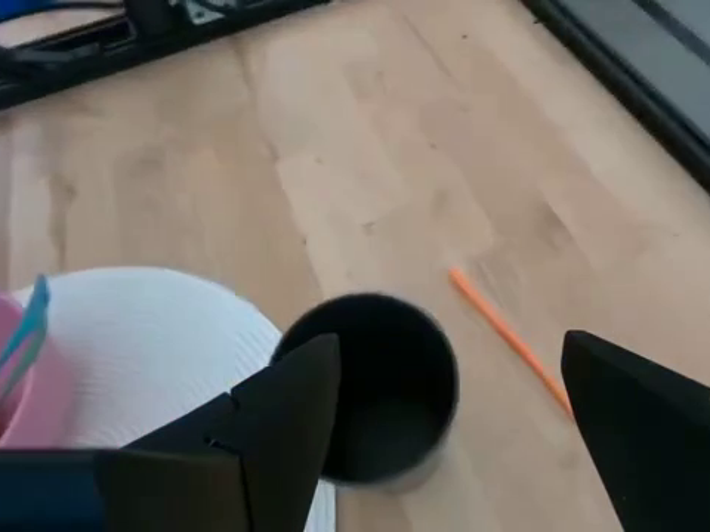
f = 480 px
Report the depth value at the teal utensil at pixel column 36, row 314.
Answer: around 28.0 centimetres
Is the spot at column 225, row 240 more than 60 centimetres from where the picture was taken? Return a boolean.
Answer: false
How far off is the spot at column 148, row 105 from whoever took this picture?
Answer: around 49.5 centimetres
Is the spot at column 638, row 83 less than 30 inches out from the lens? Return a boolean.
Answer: true
